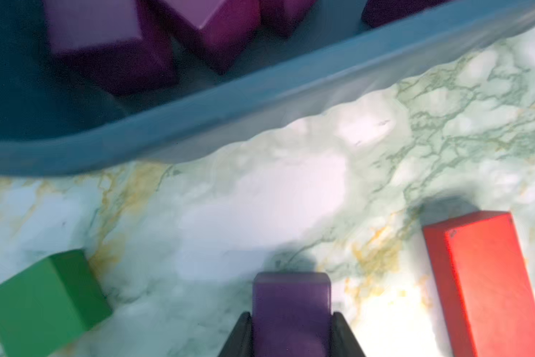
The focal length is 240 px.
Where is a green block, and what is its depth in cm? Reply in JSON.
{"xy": [45, 308], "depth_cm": 8.8}
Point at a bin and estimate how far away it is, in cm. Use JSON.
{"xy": [228, 108], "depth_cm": 4.4}
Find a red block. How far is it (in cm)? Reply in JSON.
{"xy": [487, 300], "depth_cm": 9.5}
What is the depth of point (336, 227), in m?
0.109
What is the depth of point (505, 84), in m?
0.114
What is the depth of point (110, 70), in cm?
9.0
